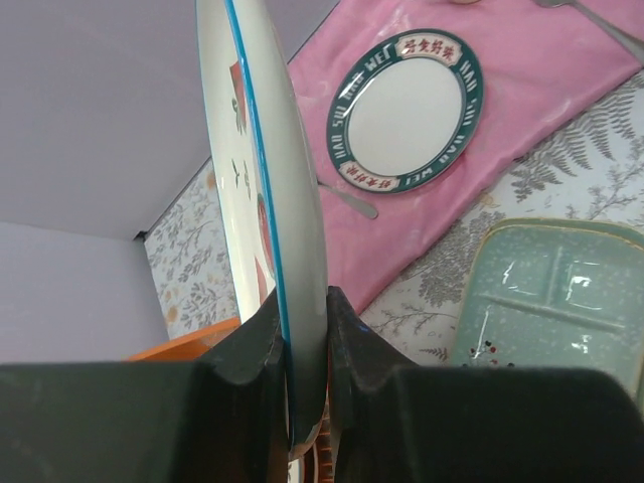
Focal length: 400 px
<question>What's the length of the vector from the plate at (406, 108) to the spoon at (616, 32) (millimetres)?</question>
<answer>203 mm</answer>
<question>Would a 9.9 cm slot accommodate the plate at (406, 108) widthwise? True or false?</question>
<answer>false</answer>
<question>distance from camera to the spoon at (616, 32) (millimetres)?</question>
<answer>354 mm</answer>
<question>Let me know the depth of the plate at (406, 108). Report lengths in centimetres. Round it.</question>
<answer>47 cm</answer>
